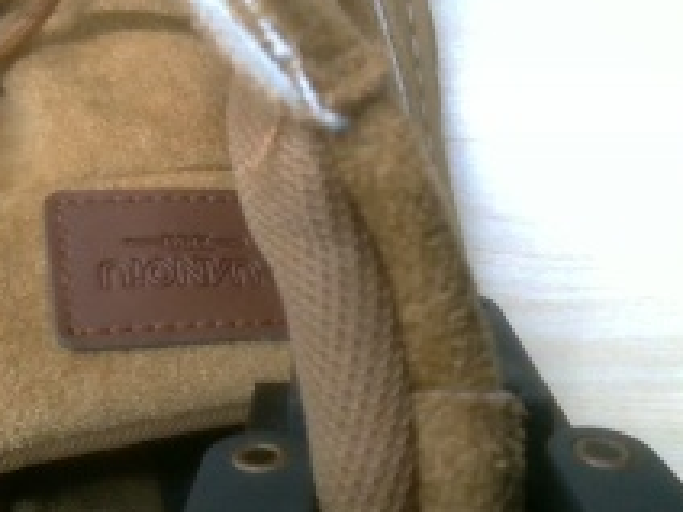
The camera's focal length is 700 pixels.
nearer to lens (the point at (107, 217) / the boot near (46, 375))	boot near (46, 375)
the point at (114, 24) depth value (mm)	156
measured depth of the point at (14, 85) (mm)	150
camera range to the point at (523, 75) (mm)	199
closest to lens, the point at (481, 11) or the point at (288, 442)	point at (288, 442)
the point at (349, 336) camera depth (mm)	72
the point at (288, 442) to the boot near (46, 375) straight line (mm)	47
3D dist the point at (349, 336) to the point at (14, 85) (mm)	115
